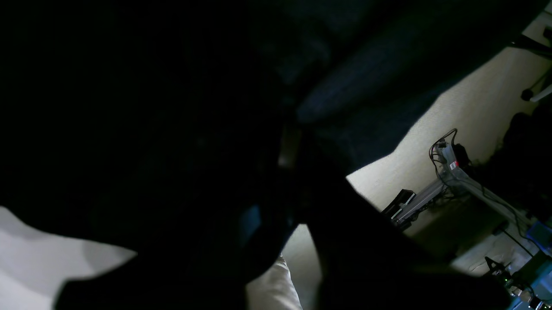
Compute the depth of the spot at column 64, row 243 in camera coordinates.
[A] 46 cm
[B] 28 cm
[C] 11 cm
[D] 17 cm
C
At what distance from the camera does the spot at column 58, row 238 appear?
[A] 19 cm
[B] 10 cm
B
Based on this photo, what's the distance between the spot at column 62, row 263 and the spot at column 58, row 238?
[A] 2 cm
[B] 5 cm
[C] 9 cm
A
